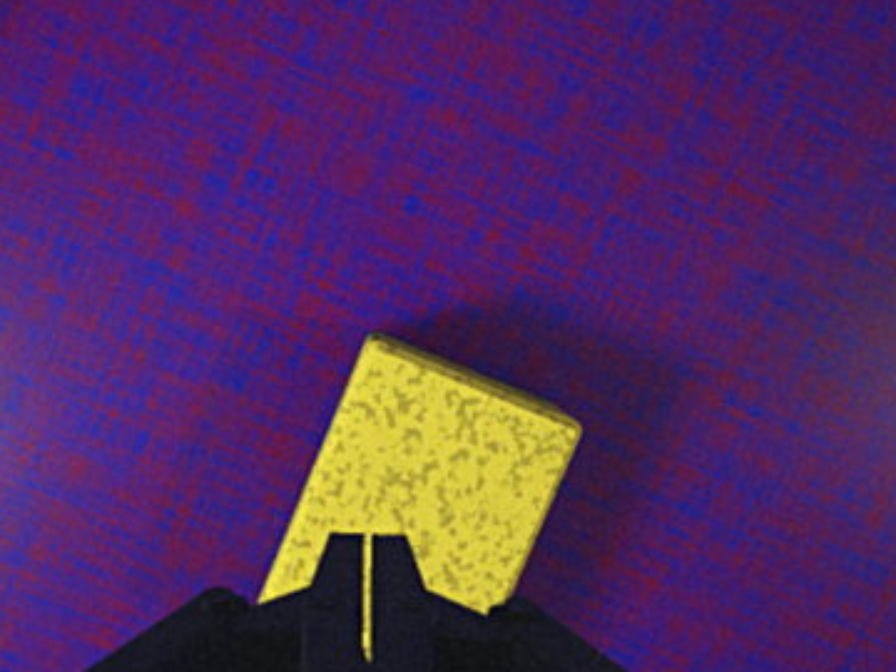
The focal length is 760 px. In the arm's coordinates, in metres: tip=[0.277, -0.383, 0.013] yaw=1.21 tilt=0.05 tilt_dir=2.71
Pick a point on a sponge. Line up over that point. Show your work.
Sponge: at (431, 474)
Going straight down, the gripper lands at: (366, 481)
Error right in the image ≈ 0.015 m
Error up in the image ≈ 0.002 m
Image right, in the arm's axes = (cos(yaw), sin(yaw)) = (cos(1.21), sin(1.21)) = (0.353, 0.936)
Image up, in the arm's axes = (-sin(yaw), cos(yaw)) = (-0.936, 0.353)
Move = error right × image right + error up × image up = 0.015 × (0.353, 0.936) + 0.002 × (-0.936, 0.353) = (0.003, 0.015) m
Goal = tip + move = (0.277, -0.383) + (0.003, 0.015) = (0.280, -0.368) m
Distance to move = √(0.003² + 0.015²) = 0.015 m
Lined up already (within 0.02 m)? 0.015 < 0.02, so yes
